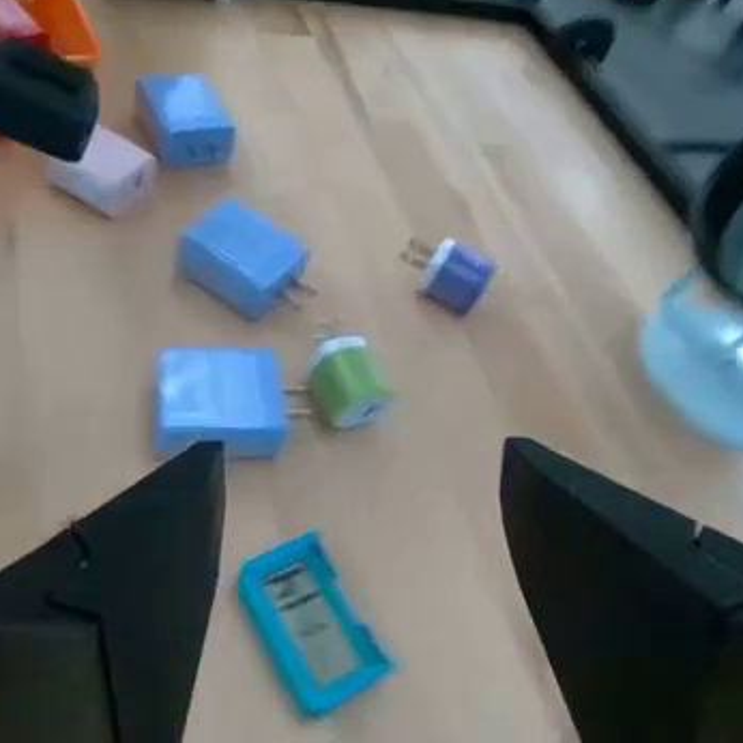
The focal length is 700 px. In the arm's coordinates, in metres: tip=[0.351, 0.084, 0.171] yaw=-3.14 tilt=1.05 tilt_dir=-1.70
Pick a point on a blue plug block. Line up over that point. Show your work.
Blue plug block: pixel (190, 123)
Where the gripper would land: (214, 719)
Offset right in the picture ≈ -0.046 m
Offset up in the picture ≈ 0.311 m
Picture right, in the arm's axes = (cos(yaw), sin(yaw)) = (cos(-3.14), sin(-3.14)) = (-1.000, -0.002)
Picture up, in the arm's axes = (-sin(yaw), cos(yaw)) = (0.002, -1.000)
Move = offset right × picture right + offset up × picture up = -0.046 × (-1.000, -0.002) + 0.311 × (0.002, -1.000) = (0.047, -0.311) m
Goal = tip + move = (0.351, 0.084) + (0.047, -0.311) = (0.398, -0.227) m
Length of the move = √(0.047² + (-0.311)²) = 0.315 m
Lined up before the move (within 0.02 m)? 0.315 ≥ 0.02, so no
